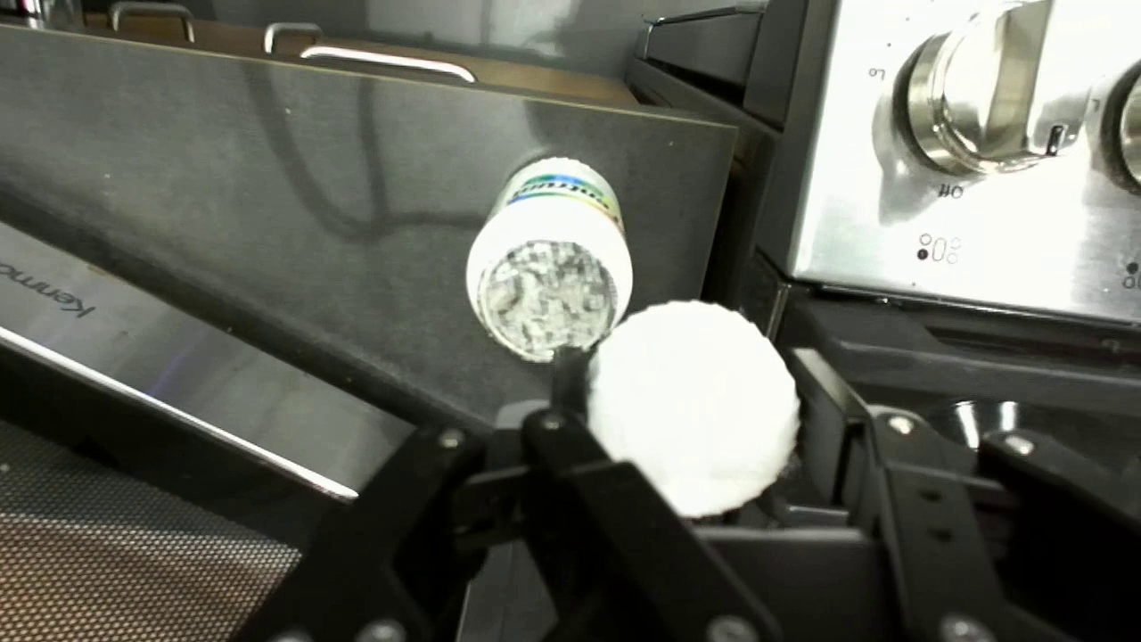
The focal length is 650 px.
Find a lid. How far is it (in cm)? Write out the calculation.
Pixel: (695, 413)
Edges: (618, 326), (773, 481)
Span in the image = √((773 − 618)² + (481 − 326)²) = 219 px
True span ≈ 5.4 cm
Depth = focal length × true span / span in the image = 650 × 5.4 / 219 = 16.0 cm
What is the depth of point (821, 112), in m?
0.212
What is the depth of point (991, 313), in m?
0.221
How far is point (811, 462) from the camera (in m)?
0.153
